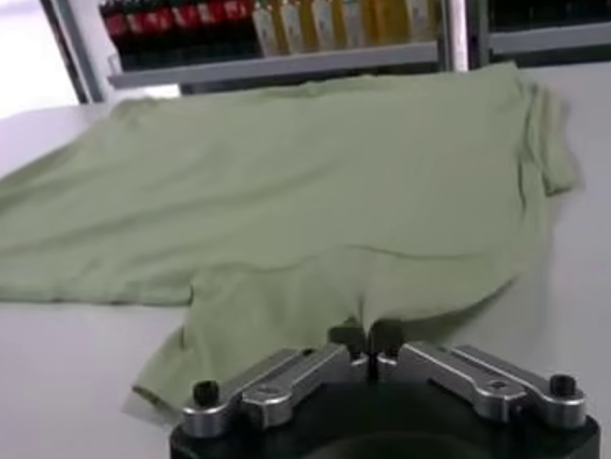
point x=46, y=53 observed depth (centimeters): 241.0
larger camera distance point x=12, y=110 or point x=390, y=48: point x=12, y=110
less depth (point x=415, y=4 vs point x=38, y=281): point x=38, y=281
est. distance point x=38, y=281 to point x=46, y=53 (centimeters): 233.2
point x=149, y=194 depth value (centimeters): 51.6
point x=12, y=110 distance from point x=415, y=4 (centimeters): 222.1
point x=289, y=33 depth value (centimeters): 126.1
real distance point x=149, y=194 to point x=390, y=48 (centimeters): 82.0
